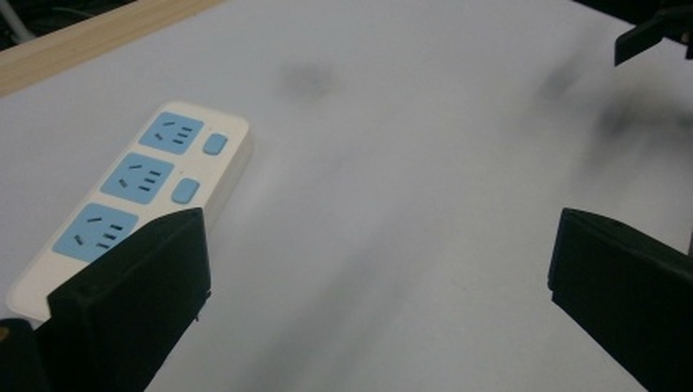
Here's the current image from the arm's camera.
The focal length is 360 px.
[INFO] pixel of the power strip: x=138, y=196
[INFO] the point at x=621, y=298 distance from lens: 2.6 inches.
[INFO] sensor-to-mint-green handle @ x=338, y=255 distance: Mint-green handle not visible.
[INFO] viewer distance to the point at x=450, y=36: 16.1 inches.
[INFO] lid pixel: Can't see any lid.
